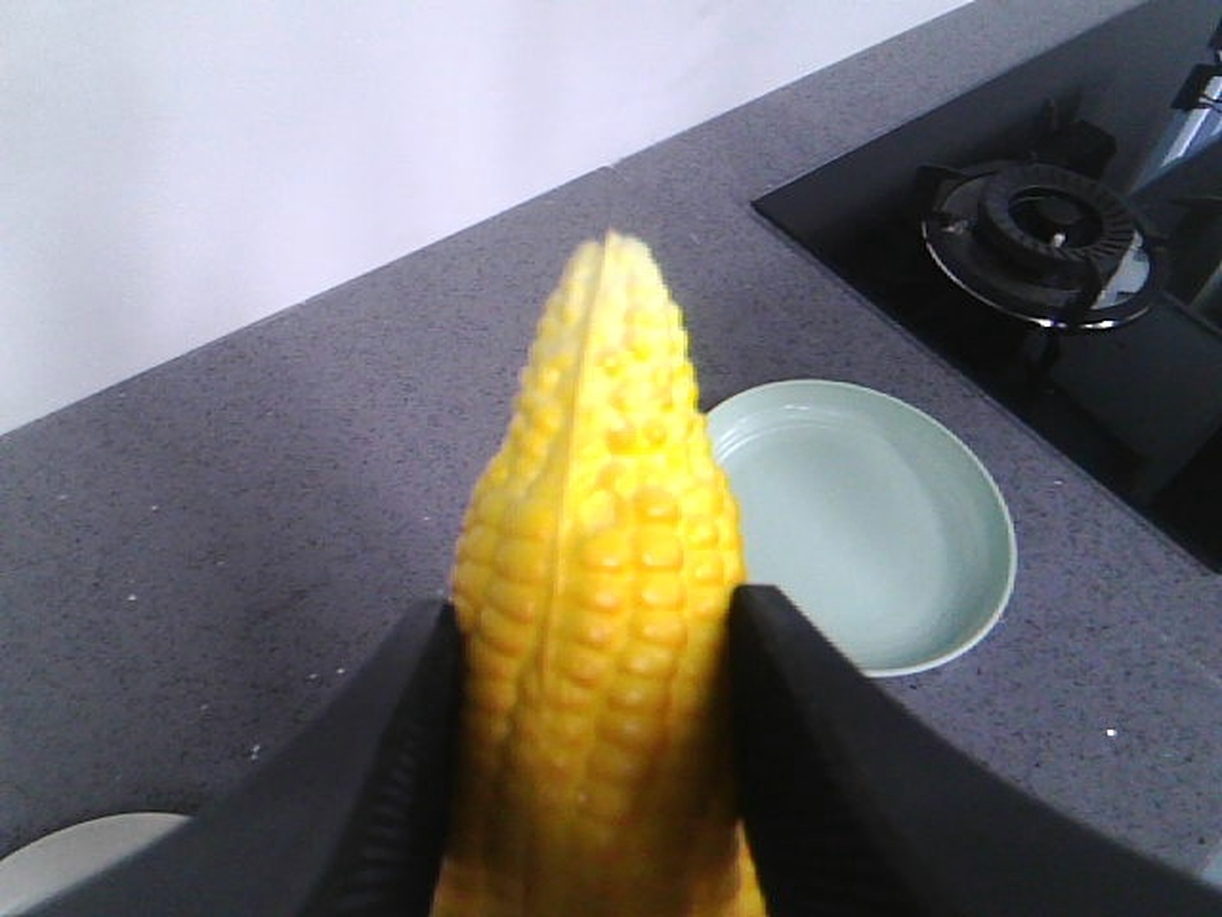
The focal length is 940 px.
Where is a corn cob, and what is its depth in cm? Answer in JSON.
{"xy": [600, 553], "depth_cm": 10.1}
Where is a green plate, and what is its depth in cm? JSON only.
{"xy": [875, 520], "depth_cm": 55.9}
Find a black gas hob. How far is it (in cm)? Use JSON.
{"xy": [1033, 224], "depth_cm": 69.0}
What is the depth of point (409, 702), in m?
0.090
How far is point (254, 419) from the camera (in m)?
0.586
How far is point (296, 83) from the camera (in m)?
0.533
